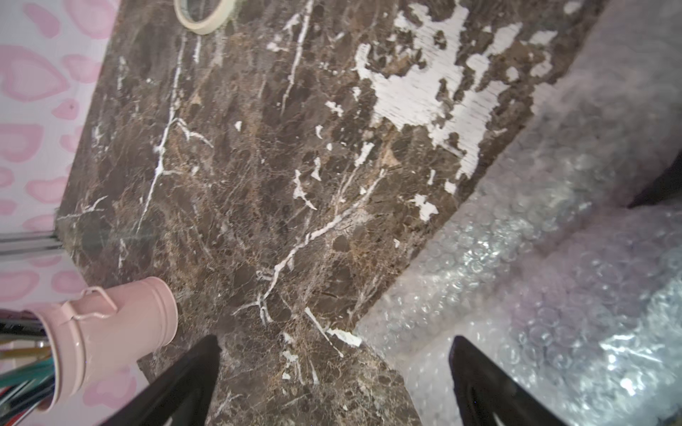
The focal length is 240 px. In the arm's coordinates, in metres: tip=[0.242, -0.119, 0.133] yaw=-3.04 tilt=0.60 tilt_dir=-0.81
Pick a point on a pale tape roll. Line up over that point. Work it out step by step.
Pale tape roll: at (207, 25)
Where the gripper would land: (387, 272)
Gap right in the image ≈ -0.199 m
Gap up in the image ≈ 0.247 m
Image right, in the arm's axes = (cos(yaw), sin(yaw)) = (cos(-3.04), sin(-3.04)) = (-0.995, -0.101)
Image up, in the arm's axes = (-sin(yaw), cos(yaw)) = (0.101, -0.995)
Move = gap right · image right + gap up · image up = -0.199 · (-0.995, -0.101) + 0.247 · (0.101, -0.995) = (0.223, -0.226) m
Target = tip + move = (0.242, -0.119) + (0.223, -0.226) = (0.465, -0.345) m
Distance to move = √(0.223² + (-0.226)²) = 0.317 m
Lined up before the move (within 0.02 m)? 0.317 ≥ 0.02, so no
